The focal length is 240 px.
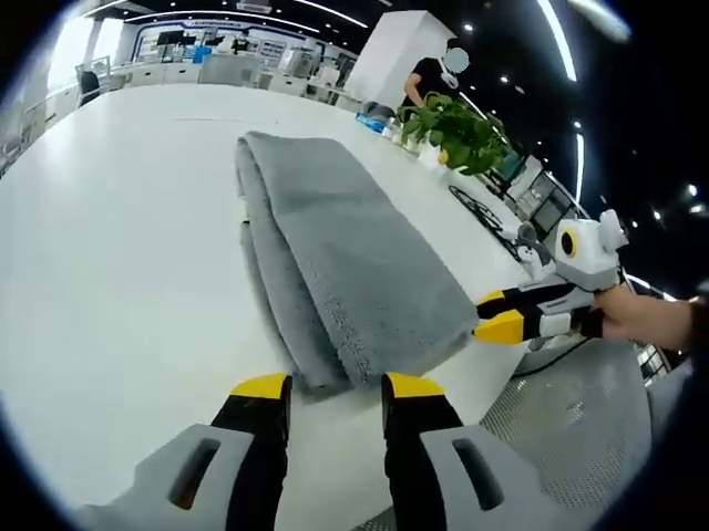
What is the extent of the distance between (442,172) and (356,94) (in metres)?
2.994

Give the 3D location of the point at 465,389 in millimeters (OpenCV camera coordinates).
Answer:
(106, 107, 170)

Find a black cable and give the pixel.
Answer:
(482, 205)

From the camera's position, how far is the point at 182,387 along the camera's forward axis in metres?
0.091

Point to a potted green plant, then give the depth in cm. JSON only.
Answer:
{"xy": [460, 122], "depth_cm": 54.0}

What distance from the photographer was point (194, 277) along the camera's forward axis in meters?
0.137

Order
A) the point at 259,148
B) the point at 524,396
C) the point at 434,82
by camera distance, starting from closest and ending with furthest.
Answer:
the point at 524,396, the point at 259,148, the point at 434,82

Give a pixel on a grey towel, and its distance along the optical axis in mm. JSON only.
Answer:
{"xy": [343, 260], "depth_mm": 181}

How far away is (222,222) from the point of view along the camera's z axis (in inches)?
7.10

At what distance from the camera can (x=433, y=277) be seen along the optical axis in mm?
213

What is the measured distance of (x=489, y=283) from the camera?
329mm

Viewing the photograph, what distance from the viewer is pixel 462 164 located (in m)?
0.580

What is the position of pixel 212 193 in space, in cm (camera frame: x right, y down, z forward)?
(-13.5, -7.7, 19.9)

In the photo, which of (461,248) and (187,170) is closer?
(187,170)

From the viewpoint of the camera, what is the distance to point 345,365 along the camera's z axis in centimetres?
12.6

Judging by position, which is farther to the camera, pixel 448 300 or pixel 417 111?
pixel 417 111

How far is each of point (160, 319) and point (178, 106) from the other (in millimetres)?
545

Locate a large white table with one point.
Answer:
[100,254]

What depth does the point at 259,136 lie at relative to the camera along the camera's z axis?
0.912ft

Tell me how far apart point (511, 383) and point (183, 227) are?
0.368 m

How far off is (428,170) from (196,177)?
2.208ft
